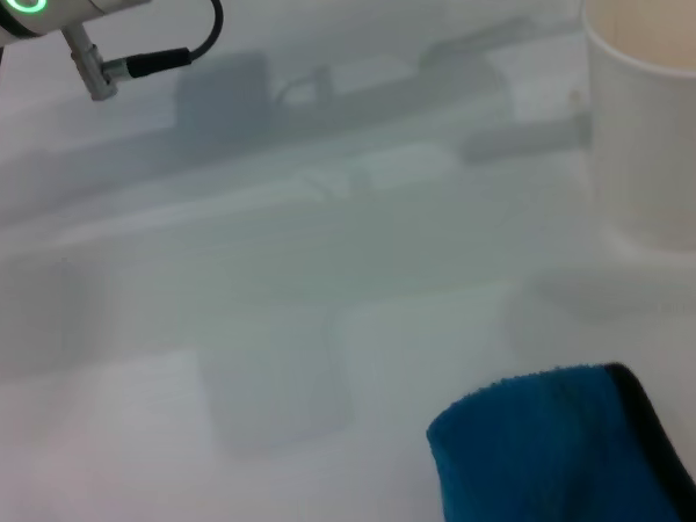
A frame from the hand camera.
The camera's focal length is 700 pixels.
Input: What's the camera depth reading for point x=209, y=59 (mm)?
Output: 492 millimeters
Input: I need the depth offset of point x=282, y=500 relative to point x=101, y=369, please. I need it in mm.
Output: -60 millimeters
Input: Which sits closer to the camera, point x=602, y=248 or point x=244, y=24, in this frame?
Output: Point x=602, y=248
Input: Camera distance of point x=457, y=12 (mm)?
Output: 466 millimeters
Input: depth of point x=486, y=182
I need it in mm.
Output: 369 millimeters
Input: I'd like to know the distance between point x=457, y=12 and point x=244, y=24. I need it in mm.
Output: 154 millimeters
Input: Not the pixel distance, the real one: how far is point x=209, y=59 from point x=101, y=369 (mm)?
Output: 242 millimeters
